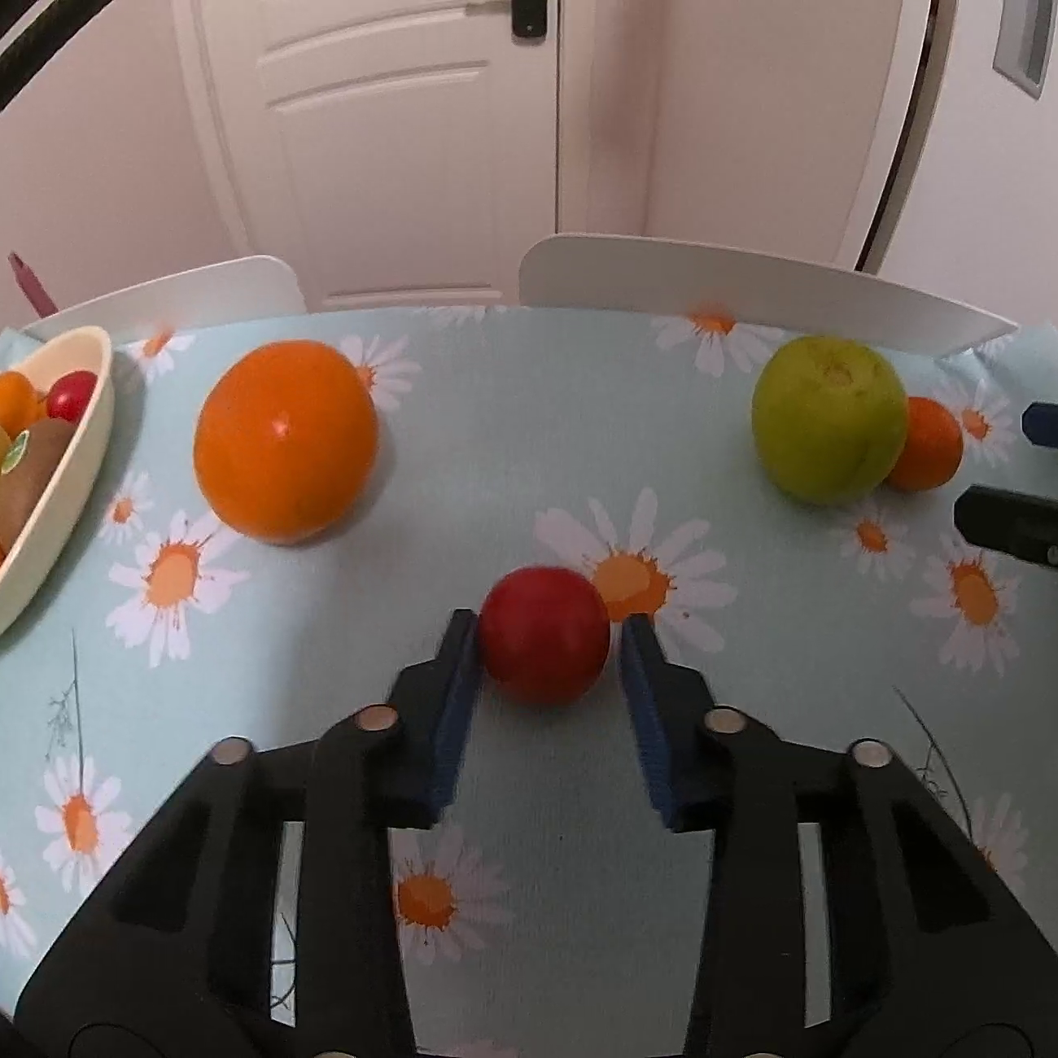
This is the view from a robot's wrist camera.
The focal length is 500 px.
The camera is separated from the small red fruit at <545, 636> by 0.104 metres.
The true width of the small red fruit at <545, 636> is 0.030 metres.
Relative to the camera, the big orange at <286, 440> sits at a depth of 0.115 metres.
The estimated distance from the small red fruit at <545, 636> to the big orange at <286, 440> is 0.080 metres.
